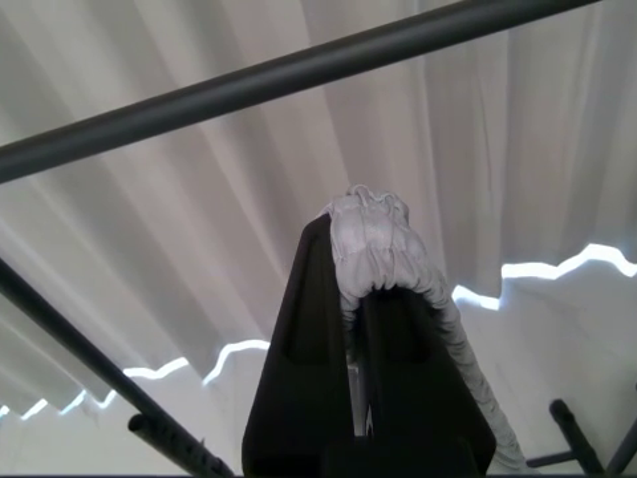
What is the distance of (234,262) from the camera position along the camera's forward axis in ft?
3.928

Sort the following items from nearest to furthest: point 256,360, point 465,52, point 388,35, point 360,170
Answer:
point 388,35
point 465,52
point 360,170
point 256,360

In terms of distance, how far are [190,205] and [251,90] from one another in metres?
0.850

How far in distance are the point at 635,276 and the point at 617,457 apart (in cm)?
67.4

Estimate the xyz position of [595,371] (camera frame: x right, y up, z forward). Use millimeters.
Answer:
(737, -352, 1163)

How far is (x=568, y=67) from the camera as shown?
3.181ft

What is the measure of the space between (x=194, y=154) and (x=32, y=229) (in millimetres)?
463

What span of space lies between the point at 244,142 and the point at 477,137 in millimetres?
545

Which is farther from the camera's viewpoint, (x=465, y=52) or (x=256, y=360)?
(x=256, y=360)

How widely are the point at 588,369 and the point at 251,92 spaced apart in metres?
1.271

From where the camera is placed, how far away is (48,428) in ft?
4.648

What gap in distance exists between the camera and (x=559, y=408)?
110.4 centimetres

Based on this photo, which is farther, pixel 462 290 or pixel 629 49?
pixel 462 290

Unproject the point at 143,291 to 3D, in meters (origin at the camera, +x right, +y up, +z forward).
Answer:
(-0.487, -0.147, 1.193)

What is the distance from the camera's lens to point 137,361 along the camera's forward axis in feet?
4.731

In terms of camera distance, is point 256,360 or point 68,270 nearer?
point 68,270

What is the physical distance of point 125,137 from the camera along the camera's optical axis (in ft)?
0.856

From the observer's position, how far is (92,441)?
134.8cm

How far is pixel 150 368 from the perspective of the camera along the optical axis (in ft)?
4.812

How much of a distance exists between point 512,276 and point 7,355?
160.0 centimetres

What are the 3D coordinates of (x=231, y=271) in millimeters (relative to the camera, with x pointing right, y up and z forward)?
(-244, -92, 1219)

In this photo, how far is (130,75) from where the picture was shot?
0.830m

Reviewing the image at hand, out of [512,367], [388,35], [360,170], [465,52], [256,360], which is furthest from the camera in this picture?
[256,360]
